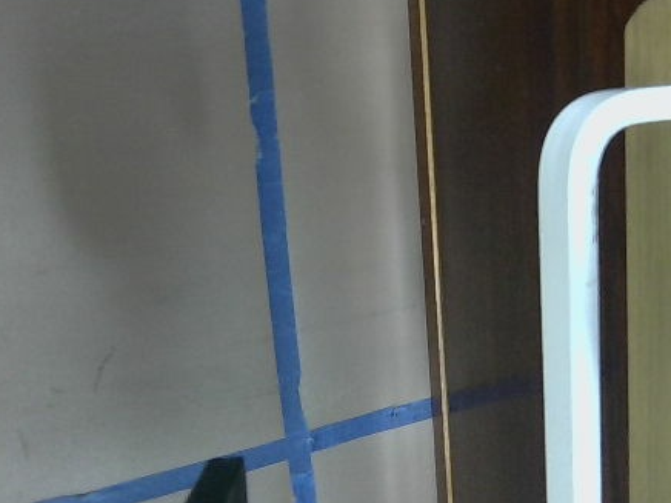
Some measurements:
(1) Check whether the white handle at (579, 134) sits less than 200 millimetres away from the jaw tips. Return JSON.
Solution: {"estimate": true}
